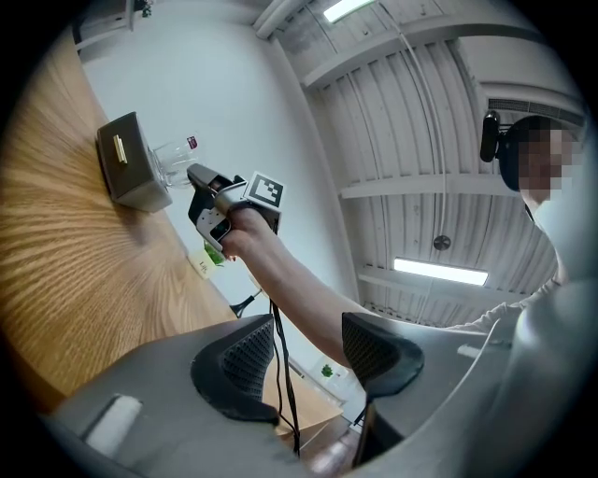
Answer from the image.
Input: How much distance lies between point x=359, y=165 and point x=200, y=274, point to point in m?
Output: around 2.18m
Input: which of point x=411, y=145 and point x=341, y=150 does the camera see from farther away
Output: point x=341, y=150
Input: What's the z-distance of point x=283, y=175 from the camera in m?
Output: around 1.47m
